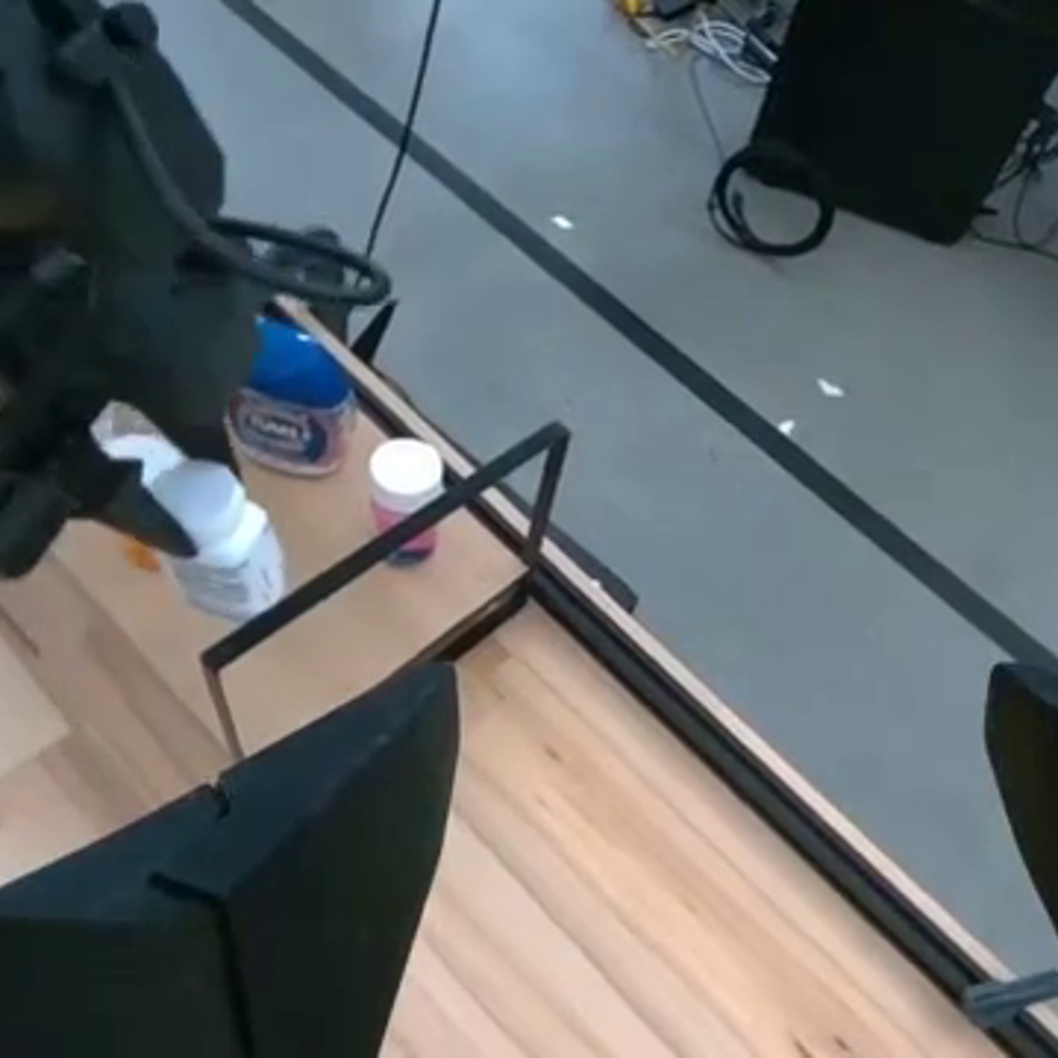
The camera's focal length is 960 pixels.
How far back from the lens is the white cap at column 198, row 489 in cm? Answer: 43.6 cm.
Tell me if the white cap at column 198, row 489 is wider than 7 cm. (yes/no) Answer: No.
